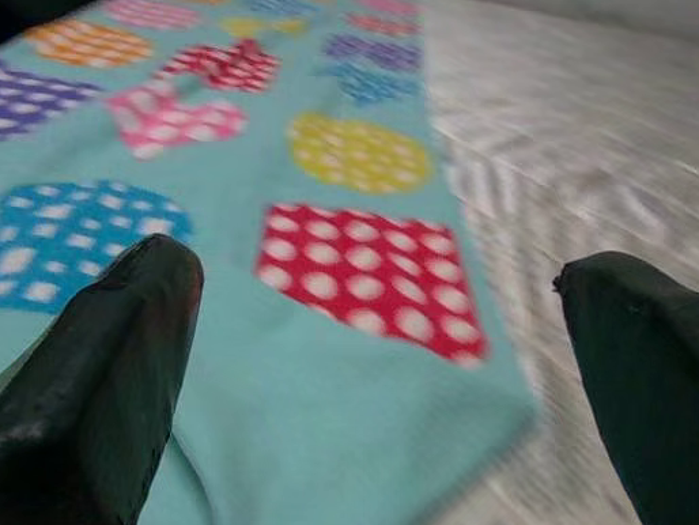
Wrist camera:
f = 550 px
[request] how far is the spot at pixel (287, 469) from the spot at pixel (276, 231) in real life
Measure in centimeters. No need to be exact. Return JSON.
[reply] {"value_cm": 19}
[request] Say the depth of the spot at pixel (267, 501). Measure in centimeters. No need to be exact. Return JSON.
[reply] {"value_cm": 20}
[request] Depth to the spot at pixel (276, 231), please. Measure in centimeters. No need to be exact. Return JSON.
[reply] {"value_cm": 37}
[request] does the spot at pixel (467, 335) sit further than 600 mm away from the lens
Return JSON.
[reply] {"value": false}
